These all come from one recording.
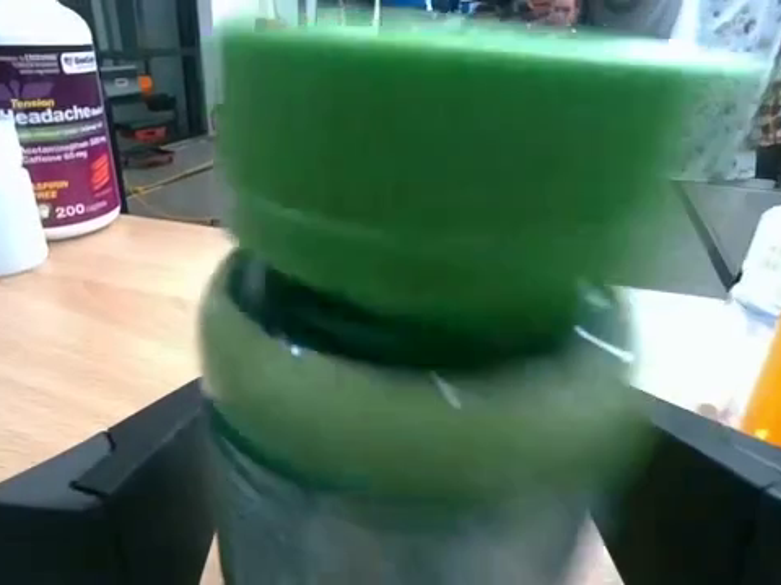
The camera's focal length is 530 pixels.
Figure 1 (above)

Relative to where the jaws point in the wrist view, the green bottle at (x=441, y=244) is 4.2 centimeters up.
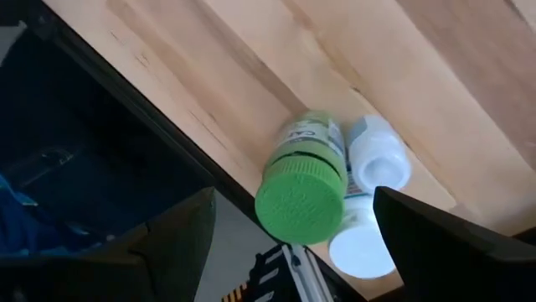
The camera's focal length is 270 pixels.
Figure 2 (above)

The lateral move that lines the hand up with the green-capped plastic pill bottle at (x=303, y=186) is 0.3 centimeters to the right.
